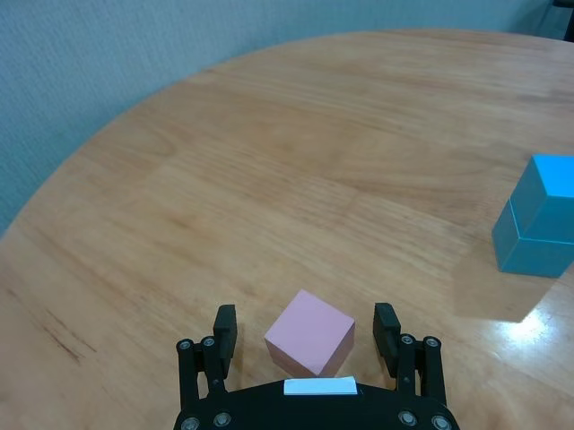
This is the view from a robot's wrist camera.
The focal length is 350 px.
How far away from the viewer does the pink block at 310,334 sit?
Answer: approximately 15.7 centimeters
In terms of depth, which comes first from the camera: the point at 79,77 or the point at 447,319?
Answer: the point at 447,319
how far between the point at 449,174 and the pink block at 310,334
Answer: approximately 17.1 centimeters
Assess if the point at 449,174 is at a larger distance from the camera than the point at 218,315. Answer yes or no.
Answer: yes
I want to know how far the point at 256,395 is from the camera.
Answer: approximately 10.4 centimeters
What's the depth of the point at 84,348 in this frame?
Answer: approximately 19.8 centimeters
